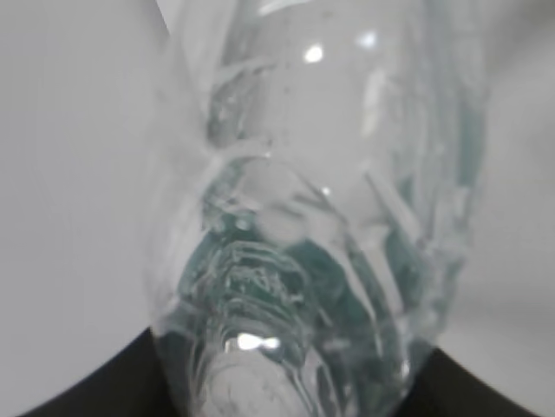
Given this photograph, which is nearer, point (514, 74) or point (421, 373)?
point (421, 373)

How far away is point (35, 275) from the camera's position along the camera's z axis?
1.184 feet

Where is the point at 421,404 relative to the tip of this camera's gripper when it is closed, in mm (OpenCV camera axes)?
(22, 3, -47)

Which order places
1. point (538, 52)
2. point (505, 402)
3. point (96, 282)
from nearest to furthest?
point (505, 402) → point (538, 52) → point (96, 282)

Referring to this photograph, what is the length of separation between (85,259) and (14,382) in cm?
11.0

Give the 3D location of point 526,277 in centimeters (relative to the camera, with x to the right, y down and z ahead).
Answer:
(12.9, 4.2, 22.5)

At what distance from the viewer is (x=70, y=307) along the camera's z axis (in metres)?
0.37

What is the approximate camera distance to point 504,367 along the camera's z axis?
0.25 metres

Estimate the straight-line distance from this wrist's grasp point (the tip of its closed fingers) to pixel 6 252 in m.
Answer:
0.33

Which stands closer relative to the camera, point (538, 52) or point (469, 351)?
point (538, 52)

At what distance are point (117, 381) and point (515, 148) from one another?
0.21 metres

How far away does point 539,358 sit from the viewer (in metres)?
0.23

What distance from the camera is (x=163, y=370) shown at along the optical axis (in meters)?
0.08

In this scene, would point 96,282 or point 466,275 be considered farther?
point 96,282

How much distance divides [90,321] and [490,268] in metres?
0.32

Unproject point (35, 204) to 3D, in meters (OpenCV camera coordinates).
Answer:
(-0.210, 0.007, 0.368)

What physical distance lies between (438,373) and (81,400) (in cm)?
6.1

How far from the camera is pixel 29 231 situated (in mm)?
363

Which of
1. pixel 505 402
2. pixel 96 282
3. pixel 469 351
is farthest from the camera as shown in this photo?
pixel 96 282

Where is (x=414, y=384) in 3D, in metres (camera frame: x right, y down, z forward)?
(0.025, 0.034, 0.079)

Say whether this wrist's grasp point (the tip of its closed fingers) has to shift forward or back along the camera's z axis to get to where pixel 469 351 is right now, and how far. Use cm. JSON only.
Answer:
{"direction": "forward", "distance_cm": 15.0}

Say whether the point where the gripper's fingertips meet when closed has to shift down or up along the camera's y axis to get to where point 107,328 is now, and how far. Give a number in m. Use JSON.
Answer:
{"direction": "down", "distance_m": 0.084}

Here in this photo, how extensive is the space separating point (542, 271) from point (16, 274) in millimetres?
378

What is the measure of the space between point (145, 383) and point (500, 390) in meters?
0.26

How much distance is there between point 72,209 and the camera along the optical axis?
378mm

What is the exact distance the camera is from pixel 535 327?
0.23m

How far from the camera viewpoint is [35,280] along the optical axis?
361mm
